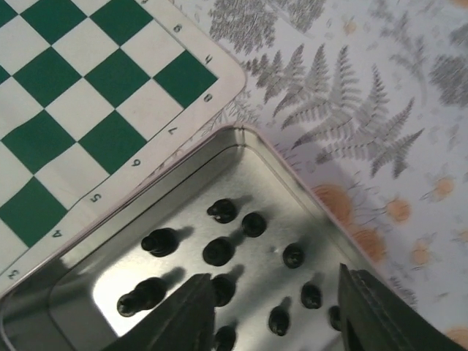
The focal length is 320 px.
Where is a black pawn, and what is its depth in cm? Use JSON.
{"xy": [222, 210], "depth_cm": 22.5}
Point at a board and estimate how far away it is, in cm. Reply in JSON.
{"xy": [100, 78], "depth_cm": 24.4}
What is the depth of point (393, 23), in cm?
27.4
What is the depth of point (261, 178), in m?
0.239
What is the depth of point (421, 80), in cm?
26.7
